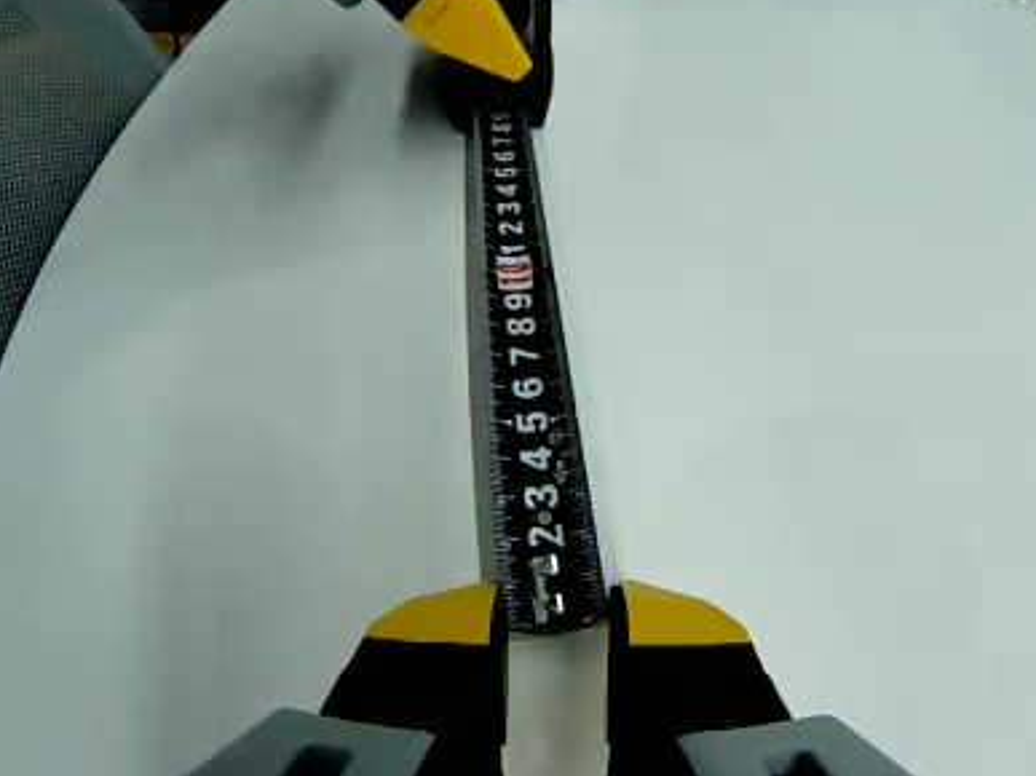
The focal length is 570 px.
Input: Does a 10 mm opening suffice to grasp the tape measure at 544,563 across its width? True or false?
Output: false
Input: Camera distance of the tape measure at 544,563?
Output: It's about 113 mm away.
